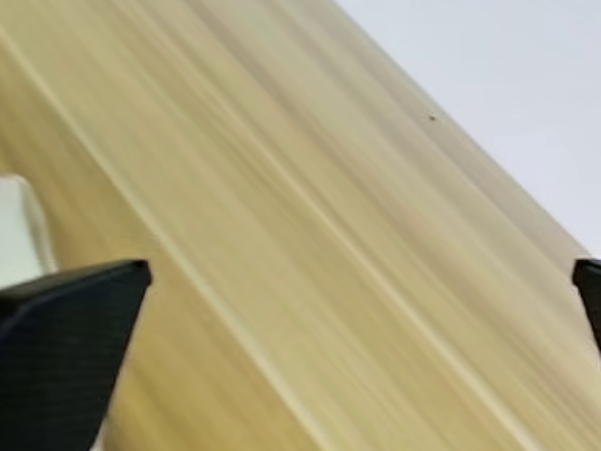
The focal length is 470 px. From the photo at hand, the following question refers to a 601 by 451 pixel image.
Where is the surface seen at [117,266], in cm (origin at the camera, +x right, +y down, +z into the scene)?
(-3.4, 0.8, 8.8)

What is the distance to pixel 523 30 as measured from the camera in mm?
510

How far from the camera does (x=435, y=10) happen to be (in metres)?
0.54

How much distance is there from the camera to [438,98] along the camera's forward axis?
55.9cm

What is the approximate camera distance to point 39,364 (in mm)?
65

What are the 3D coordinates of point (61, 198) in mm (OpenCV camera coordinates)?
(-102, -12, 207)

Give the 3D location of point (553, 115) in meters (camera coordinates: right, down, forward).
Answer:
(0.280, -0.121, 0.517)

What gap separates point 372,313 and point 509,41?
0.41 m

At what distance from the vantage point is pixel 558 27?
19.48 inches

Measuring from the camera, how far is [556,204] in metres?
0.53

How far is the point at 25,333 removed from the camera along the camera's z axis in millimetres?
62

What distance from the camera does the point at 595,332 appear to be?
0.291ft

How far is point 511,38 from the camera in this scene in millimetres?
517

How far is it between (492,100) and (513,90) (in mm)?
23
